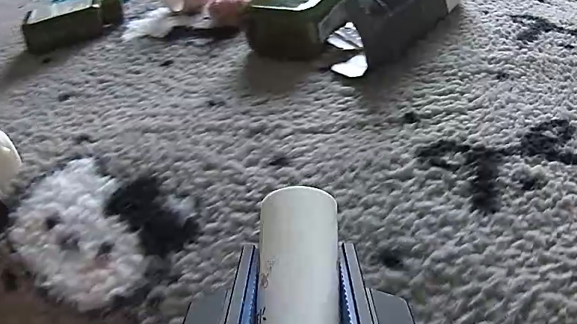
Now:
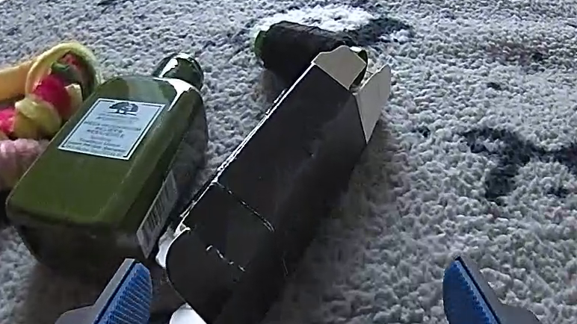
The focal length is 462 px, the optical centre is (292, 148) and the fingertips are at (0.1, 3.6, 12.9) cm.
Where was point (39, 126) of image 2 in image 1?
out of view
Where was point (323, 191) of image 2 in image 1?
[419, 28]
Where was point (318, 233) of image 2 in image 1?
[415, 44]
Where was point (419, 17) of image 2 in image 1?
out of view
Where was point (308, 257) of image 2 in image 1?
[408, 52]
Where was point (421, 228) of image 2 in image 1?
[475, 46]
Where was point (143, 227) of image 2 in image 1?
[322, 24]
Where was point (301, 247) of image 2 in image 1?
[405, 48]
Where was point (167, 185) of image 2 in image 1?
[335, 10]
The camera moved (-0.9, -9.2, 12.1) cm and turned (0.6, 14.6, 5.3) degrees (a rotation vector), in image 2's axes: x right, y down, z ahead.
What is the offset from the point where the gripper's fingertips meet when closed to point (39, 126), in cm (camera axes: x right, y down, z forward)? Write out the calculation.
In image 1: out of view, so can't triangulate
Depth by eye ≈ 17.8 cm
Right of the camera ≈ -11.0 cm
Down from the camera ≈ -0.9 cm
From the fingertips = (right, down, depth) − fingertips = (-11.0, -0.9, 17.8) − (0.1, 3.6, 12.9) = (-11.1, -4.5, 4.9) cm
If I closed now, would that point be between the fingertips? no
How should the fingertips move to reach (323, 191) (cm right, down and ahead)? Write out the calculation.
In image 1: (419, 28)
Lens distortion: too large to triangulate
Depth by eye ≈ 15.0 cm
Right of the camera = (x − centre x) × depth / focal length = (323 − 292) × 15.0 / 462 = 1.0 cm
Down from the camera = (y − centre y) × depth / focal length = (191 − 148) × 15.0 / 462 = 1.4 cm
From the fingertips = (right, down, depth) − fingertips = (1.0, 1.4, 15.0) − (0.1, 3.6, 12.9) = (0.9, -2.2, 2.1) cm
If I closed now, would that point be between the fingertips? no
